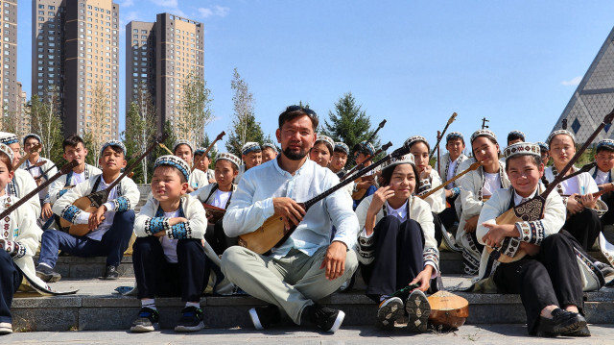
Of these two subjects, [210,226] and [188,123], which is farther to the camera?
[188,123]

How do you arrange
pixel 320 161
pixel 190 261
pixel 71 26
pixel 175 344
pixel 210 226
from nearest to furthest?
pixel 175 344 < pixel 190 261 < pixel 210 226 < pixel 320 161 < pixel 71 26

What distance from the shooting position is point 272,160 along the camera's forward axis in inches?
158

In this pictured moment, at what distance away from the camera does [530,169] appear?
3.87m

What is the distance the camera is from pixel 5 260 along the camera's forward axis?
370 cm

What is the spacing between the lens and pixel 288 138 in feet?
12.6

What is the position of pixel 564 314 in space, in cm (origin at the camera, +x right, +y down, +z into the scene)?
(153, 84, 328)

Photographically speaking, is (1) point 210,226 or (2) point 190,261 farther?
(1) point 210,226

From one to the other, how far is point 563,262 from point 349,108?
27584mm

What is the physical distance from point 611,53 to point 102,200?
50.2 meters

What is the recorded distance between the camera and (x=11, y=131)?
36.4m

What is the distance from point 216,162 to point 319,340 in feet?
9.96

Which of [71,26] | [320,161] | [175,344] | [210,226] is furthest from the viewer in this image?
[71,26]

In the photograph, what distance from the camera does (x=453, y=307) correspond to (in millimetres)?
3459

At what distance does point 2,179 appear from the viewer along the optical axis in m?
4.02

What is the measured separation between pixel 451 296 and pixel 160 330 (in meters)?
1.95

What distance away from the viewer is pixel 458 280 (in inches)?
200

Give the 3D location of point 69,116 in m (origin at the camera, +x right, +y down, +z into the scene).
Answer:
(-26.04, -6.10, 60.62)

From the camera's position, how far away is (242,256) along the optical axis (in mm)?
3627

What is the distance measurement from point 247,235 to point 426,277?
123cm

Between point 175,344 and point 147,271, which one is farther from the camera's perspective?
point 147,271

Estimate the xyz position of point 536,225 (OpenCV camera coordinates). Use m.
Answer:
(1.53, 0.35, 3.68)

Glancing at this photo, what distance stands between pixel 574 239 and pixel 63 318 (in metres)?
3.72
